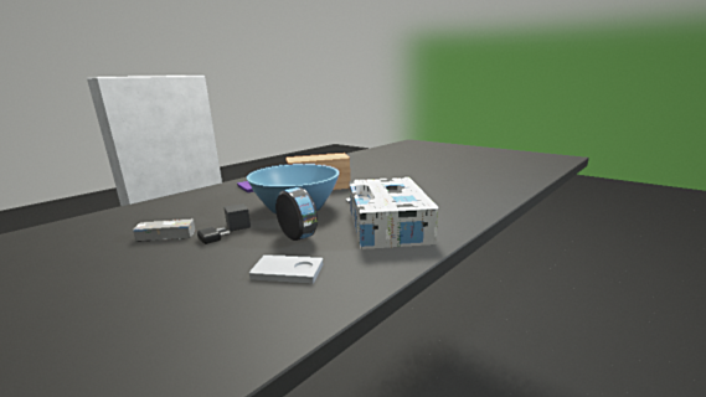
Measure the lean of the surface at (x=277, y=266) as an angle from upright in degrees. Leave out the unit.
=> 90
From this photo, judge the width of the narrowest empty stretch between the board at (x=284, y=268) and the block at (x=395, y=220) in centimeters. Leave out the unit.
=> 7.6
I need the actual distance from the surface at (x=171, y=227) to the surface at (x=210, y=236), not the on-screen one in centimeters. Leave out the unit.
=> 7.6
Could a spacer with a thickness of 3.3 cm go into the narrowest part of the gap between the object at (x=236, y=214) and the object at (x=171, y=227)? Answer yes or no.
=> yes
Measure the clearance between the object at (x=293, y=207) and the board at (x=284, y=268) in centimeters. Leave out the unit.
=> 6.1
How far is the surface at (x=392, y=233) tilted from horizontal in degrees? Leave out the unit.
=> 90
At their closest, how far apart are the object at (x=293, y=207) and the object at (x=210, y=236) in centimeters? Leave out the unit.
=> 8.4
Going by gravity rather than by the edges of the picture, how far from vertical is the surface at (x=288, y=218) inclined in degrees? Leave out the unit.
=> 0
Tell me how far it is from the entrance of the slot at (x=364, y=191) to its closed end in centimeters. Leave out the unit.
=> 2.5
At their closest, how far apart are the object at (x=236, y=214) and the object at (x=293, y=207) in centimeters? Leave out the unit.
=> 6.3
